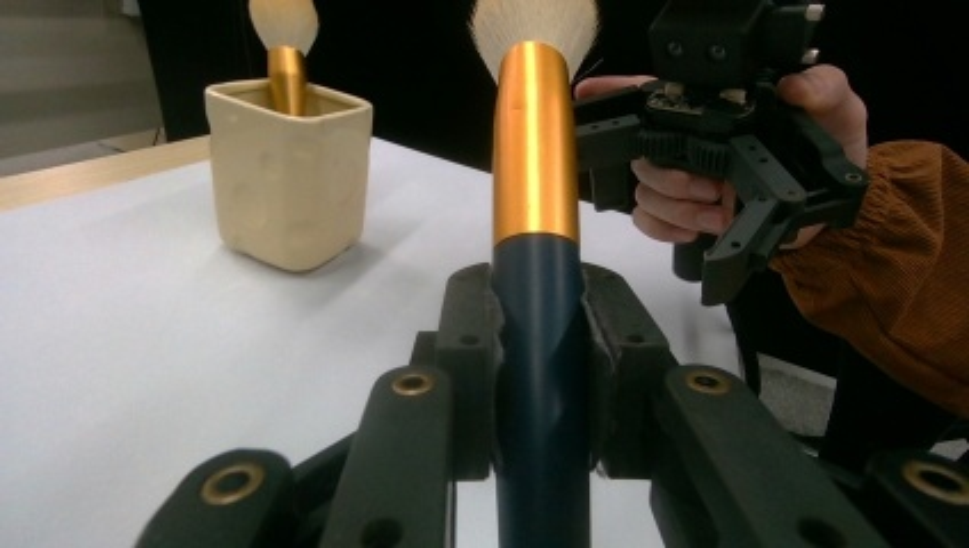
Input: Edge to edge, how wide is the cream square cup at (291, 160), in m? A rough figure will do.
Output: It's about 0.10 meters across.
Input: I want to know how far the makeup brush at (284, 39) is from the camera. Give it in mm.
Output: Its depth is about 328 millimeters.
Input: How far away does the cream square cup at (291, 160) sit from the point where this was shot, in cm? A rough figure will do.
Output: Somewhere near 29 centimeters.
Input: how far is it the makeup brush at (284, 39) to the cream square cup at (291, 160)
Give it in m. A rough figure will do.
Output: I'd say 0.10 meters.
